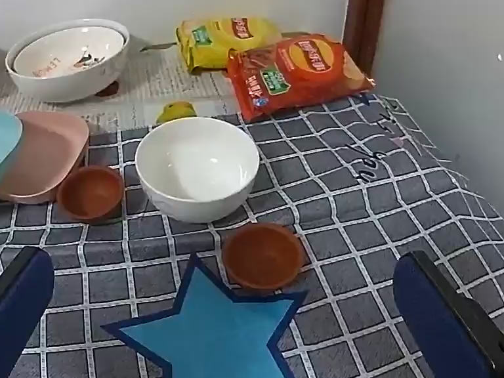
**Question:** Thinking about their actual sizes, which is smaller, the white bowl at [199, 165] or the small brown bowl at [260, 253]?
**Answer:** The small brown bowl.

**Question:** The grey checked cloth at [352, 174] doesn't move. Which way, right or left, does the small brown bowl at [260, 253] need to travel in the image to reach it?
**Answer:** Right.

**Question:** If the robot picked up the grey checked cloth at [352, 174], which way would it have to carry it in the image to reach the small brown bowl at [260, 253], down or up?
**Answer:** Down.

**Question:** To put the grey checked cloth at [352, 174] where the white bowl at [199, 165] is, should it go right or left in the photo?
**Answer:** Left.

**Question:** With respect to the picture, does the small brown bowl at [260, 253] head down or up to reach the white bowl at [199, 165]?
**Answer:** Up.

